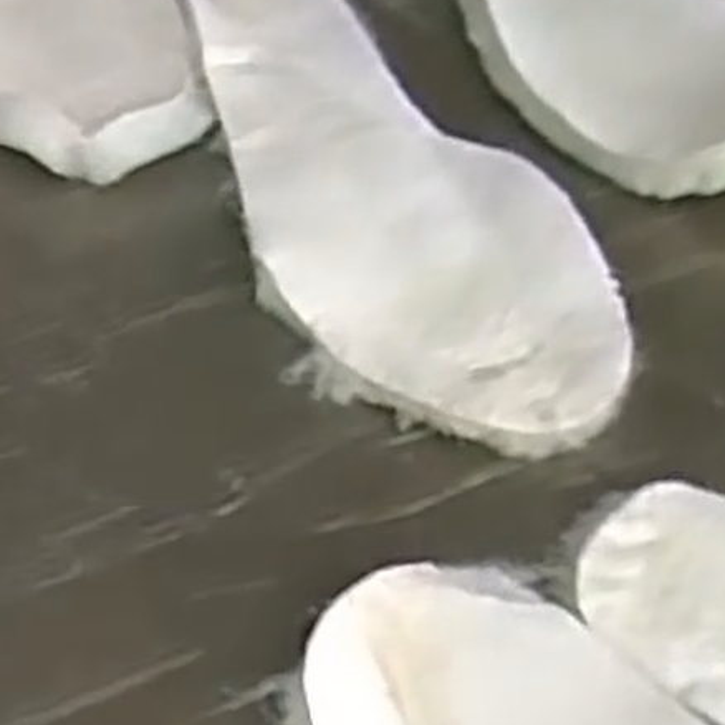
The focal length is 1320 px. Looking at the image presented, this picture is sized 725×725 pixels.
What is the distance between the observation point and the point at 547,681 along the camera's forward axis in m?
0.299

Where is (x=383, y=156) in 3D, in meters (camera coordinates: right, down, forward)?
(0.007, -0.071, 0.455)

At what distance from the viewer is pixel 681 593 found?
31.7 centimetres

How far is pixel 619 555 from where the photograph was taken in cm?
32.5

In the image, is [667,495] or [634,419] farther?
[634,419]

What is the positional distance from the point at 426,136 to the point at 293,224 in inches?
2.61

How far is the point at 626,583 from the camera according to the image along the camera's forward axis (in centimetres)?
31.9

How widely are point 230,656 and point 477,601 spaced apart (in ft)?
0.205

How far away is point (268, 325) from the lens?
0.415 metres

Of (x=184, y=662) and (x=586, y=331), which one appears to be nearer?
(x=184, y=662)

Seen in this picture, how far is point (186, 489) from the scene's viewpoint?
1.209 feet

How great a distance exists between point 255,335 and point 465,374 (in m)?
0.072

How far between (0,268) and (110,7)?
14.1 cm

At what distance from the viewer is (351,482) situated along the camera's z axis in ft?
1.205

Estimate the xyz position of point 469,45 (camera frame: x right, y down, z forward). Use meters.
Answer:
(0.040, -0.120, 0.504)

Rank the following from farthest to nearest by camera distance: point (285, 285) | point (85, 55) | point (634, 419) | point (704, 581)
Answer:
point (85, 55) → point (285, 285) → point (634, 419) → point (704, 581)

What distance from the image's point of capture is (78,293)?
0.435m

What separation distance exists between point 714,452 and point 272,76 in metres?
0.227

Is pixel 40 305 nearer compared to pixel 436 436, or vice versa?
pixel 436 436

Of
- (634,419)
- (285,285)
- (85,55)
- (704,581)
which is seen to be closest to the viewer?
(704,581)

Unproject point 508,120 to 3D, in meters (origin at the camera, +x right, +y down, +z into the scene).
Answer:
(0.053, -0.088, 0.484)

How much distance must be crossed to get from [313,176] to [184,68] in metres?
0.089

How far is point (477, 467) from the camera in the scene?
37.0 centimetres
